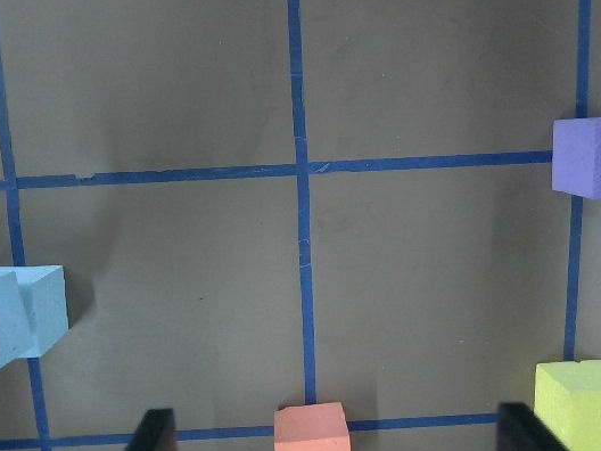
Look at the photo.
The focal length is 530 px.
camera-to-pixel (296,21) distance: 42.3 centimeters
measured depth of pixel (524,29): 43.0 centimeters
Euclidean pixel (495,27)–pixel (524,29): 2.4 centimeters
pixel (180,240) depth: 45.2 centimeters
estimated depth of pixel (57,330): 43.7 centimeters
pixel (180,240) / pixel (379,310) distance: 18.5 centimeters
